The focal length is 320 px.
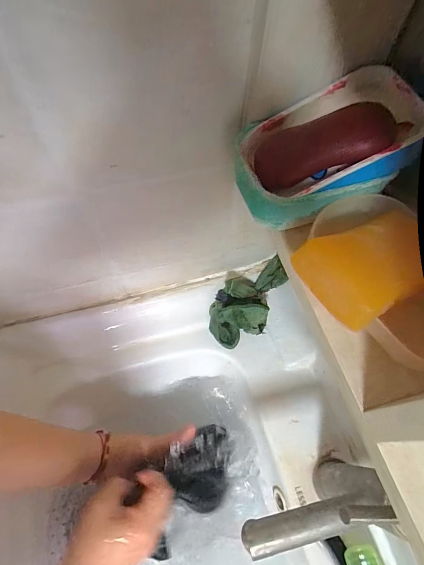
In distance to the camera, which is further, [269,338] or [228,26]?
[269,338]

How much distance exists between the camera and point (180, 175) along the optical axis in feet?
0.995

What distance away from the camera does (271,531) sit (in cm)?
25.6

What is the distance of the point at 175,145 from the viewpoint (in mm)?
275

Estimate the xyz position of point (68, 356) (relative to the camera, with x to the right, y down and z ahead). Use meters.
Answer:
(-0.204, 0.106, 0.452)

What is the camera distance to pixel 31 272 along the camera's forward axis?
36.0 cm

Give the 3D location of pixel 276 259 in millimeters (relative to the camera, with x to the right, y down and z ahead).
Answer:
(97, -34, 480)

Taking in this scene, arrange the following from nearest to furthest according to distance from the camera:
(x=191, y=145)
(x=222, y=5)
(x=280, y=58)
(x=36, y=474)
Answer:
(x=222, y=5) → (x=280, y=58) → (x=191, y=145) → (x=36, y=474)

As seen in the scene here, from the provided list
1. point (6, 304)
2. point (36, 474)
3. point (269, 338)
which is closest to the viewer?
point (36, 474)

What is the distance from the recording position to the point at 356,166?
20.4cm

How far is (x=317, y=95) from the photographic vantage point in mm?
232

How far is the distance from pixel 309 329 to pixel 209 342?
0.483 ft

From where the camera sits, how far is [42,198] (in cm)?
27.7

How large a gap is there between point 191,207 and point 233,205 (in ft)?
0.167

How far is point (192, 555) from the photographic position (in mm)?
400

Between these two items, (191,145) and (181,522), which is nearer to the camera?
(191,145)

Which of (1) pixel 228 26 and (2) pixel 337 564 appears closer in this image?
(1) pixel 228 26

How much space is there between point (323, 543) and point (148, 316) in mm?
351

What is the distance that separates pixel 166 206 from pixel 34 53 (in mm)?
173

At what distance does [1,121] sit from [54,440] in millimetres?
323

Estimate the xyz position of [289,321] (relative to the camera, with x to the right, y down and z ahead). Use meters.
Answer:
(0.116, 0.058, 0.472)

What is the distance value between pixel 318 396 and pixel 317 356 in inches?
2.08

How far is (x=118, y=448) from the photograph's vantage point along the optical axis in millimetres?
396
